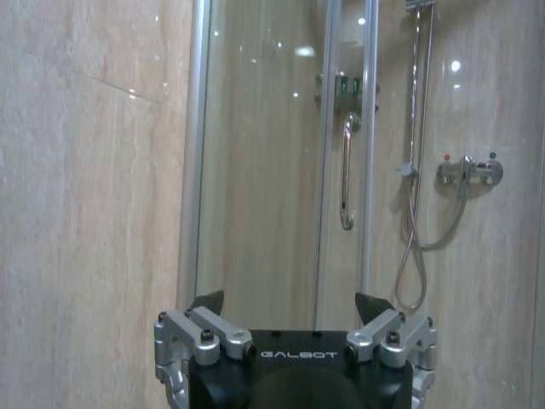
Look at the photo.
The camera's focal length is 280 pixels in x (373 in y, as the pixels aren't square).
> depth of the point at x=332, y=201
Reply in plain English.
I'd estimate 49.6 cm.
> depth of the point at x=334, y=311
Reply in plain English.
Roughly 49.4 cm from the viewpoint.
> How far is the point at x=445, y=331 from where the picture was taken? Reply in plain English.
It's 101.5 cm away.
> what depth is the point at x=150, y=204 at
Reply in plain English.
63.2 cm.
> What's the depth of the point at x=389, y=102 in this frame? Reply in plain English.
120.6 cm, roughly.
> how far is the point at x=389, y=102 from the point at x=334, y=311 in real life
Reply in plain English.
roughly 93.8 cm
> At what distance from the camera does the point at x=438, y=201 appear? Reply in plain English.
About 107.2 cm.
